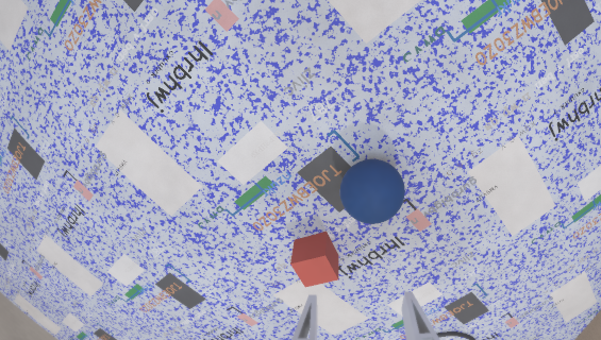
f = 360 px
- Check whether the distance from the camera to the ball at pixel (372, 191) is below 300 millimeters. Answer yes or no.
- yes
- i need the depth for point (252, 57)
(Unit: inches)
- 8.0 inches
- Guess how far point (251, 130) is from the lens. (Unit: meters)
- 0.226 meters
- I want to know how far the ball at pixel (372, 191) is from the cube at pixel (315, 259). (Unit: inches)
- 2.9 inches
